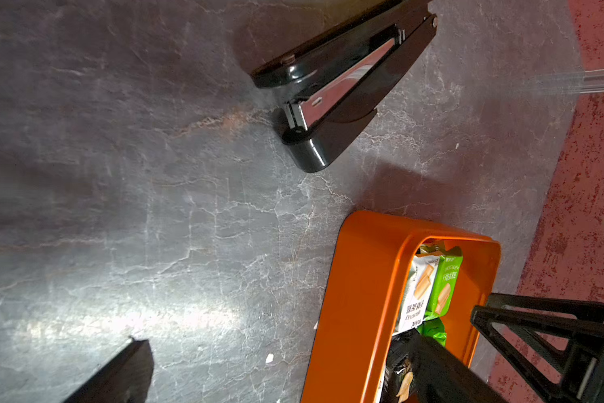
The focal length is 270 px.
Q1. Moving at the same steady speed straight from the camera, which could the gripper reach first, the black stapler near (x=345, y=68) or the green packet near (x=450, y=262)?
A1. the black stapler

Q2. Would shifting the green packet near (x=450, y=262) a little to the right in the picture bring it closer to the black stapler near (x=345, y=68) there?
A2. no

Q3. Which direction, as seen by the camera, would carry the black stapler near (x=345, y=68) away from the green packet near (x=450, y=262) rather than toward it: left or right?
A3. left

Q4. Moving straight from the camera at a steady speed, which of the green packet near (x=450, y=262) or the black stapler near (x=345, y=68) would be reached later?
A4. the green packet

